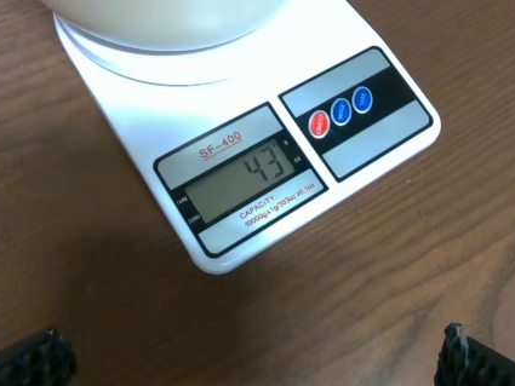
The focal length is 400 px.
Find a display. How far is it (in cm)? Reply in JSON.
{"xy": [262, 167], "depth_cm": 19.1}
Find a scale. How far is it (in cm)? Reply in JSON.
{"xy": [264, 121], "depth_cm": 19.7}
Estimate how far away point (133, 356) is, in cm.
17.6
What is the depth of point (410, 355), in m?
0.183
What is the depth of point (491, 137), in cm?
22.5
